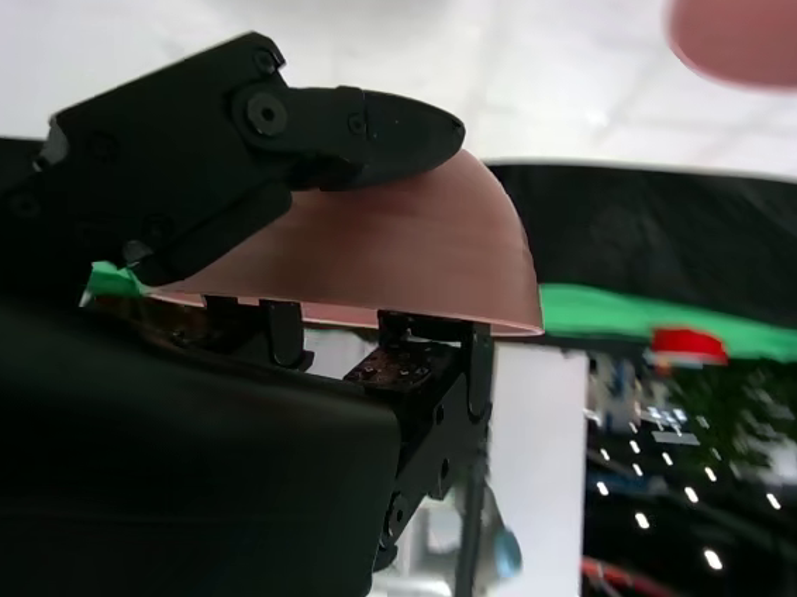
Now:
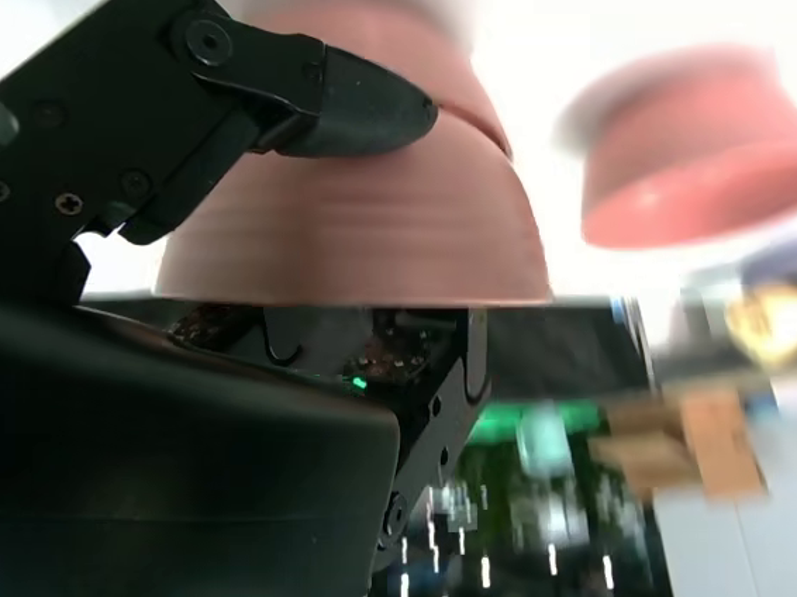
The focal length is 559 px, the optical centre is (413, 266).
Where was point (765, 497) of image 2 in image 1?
out of view
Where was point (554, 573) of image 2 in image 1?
[773, 518]
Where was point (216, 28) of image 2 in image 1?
on the gripper
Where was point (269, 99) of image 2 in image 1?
on the gripper
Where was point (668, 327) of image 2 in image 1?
out of view
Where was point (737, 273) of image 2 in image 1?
out of view
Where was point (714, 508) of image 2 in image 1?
out of view
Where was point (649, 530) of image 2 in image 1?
out of view
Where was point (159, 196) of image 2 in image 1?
on the gripper
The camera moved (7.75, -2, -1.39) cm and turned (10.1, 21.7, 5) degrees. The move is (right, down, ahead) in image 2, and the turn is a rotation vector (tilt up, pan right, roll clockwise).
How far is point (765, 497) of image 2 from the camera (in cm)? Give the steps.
Match in image 1: out of view, so can't triangulate
Depth ~ 170.9 cm
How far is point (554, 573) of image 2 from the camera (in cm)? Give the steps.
Match in image 1: (773, 518)
Lens distortion: small
Without the rotation = (773, 518) rotated by (-10.1, -21.7, -5) degrees = (562, 573)
Disparity in x = 562 - 554 = 8 px, too small to triangulate
Depth ~ 375.9 cm
